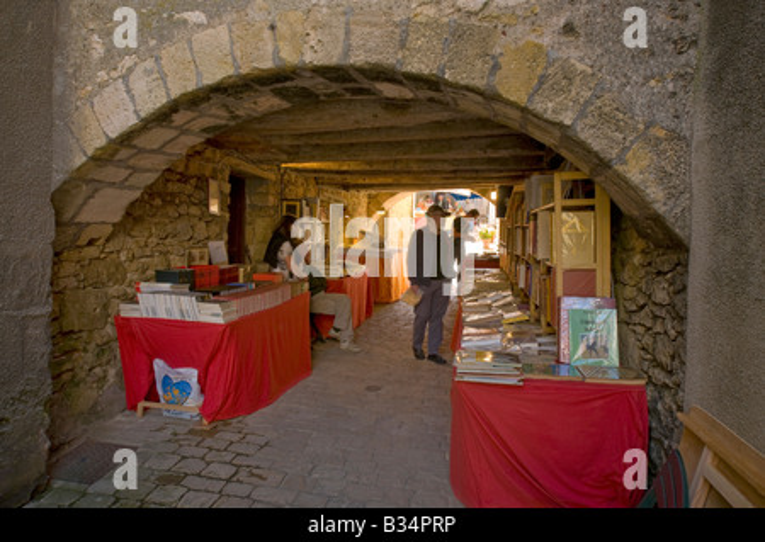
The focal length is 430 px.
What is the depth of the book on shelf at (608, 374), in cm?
217.0
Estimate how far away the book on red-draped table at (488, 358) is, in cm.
227.3
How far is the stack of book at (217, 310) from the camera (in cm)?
307.4
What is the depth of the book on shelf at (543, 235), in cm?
302.9
